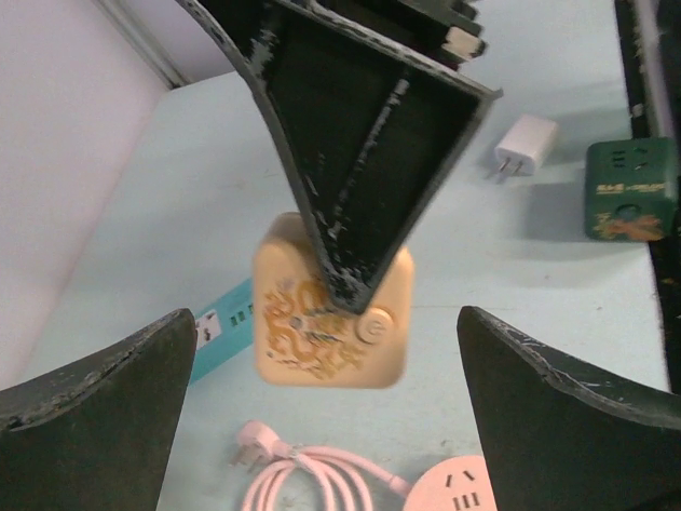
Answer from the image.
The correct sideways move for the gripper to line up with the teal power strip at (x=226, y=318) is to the left.
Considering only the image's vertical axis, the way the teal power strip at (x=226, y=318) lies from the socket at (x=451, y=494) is up.
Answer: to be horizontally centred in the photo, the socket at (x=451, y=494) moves left.
